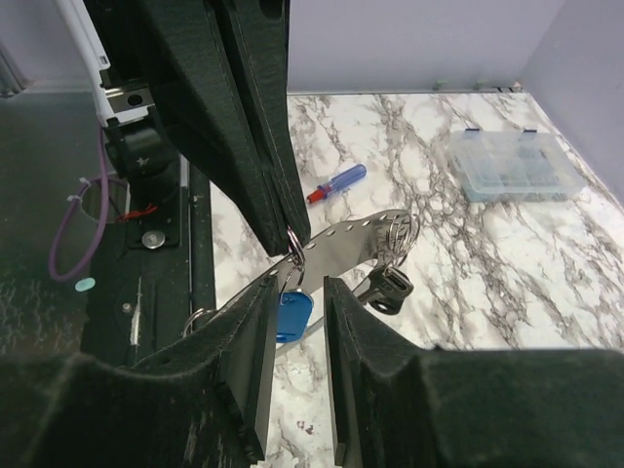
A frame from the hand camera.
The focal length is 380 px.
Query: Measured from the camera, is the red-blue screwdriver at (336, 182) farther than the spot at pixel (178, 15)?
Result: Yes
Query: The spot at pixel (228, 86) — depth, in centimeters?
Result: About 11.9 cm
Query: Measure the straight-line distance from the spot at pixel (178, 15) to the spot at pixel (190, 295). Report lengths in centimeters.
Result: About 43.0 cm
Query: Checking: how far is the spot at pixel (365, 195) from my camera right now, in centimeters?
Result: About 62.2 cm
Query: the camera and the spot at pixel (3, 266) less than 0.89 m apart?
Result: Yes
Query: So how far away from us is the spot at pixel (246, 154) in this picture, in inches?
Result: About 5.0 in
